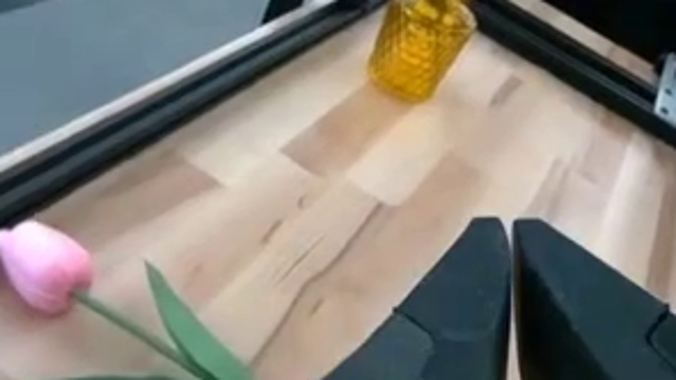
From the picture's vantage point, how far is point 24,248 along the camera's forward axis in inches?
13.85

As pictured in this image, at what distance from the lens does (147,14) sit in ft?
7.24

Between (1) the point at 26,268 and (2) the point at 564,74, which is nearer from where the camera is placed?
(1) the point at 26,268

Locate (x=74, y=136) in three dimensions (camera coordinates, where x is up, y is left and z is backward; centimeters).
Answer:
(3.1, 14.1, -42.7)

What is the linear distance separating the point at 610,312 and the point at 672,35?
1059 mm

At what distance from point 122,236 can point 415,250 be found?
174 mm

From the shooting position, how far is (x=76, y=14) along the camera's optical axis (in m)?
2.09

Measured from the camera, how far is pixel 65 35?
6.561 ft

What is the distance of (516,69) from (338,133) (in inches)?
10.46

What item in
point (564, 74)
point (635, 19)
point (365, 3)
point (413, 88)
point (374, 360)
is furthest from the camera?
point (635, 19)

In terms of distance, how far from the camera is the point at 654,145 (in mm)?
701

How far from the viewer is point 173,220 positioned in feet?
1.40

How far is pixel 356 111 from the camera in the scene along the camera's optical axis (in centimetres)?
56.8

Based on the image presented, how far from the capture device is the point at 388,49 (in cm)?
59.5

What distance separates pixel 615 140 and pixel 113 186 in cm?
46.0

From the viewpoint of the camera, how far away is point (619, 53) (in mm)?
847

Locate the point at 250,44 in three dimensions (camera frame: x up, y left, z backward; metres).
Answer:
(0.108, 0.063, -0.555)

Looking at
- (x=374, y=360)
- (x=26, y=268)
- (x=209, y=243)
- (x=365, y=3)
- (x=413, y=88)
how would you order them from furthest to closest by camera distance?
(x=365, y=3) → (x=413, y=88) → (x=209, y=243) → (x=26, y=268) → (x=374, y=360)

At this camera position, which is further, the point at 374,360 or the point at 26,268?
the point at 26,268

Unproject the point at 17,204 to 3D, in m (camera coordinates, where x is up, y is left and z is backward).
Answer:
(-0.006, 0.152, -0.384)

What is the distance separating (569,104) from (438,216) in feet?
0.89

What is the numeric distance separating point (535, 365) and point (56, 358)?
30.0cm

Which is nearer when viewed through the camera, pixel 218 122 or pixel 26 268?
pixel 26 268
